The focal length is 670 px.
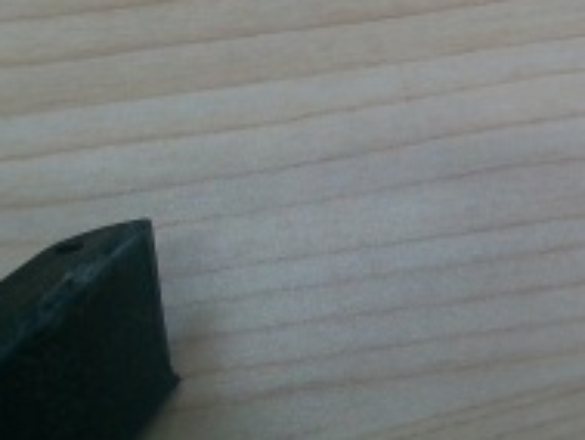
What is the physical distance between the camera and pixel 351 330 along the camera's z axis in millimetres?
97

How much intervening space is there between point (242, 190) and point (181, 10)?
0.131 feet

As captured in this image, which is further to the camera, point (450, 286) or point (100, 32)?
point (100, 32)

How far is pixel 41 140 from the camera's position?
120 mm

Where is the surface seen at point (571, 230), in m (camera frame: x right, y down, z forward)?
(0.043, 0.002, 0.098)

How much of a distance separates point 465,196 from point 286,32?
0.045 metres

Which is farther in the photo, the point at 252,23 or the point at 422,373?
the point at 252,23

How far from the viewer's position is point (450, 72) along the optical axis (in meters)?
0.114

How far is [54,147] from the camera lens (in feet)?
0.390

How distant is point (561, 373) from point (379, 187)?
0.040m

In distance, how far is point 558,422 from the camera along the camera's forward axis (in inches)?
3.41

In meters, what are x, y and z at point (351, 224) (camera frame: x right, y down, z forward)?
(0.009, 0.001, 0.104)

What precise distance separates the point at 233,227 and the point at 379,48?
41mm

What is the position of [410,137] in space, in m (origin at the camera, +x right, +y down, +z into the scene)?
(0.020, -0.014, 0.110)

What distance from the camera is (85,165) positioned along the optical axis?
0.116 meters

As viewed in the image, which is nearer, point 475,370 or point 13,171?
point 475,370

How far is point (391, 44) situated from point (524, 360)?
60 millimetres

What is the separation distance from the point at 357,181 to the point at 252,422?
0.040 m

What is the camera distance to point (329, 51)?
11.9 centimetres

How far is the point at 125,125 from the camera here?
11.9 cm

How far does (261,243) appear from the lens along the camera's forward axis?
0.105 meters
